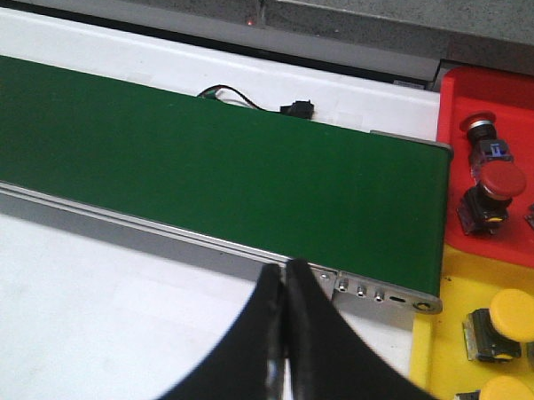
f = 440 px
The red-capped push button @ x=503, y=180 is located 325mm from the end effector's fingertips.
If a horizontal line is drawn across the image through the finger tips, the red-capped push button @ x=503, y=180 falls above it.
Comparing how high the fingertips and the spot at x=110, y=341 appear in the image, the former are higher.
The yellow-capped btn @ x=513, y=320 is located 258mm from the end effector's fingertips.
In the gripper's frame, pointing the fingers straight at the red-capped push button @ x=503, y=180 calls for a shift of 187mm to the right and 65mm down.
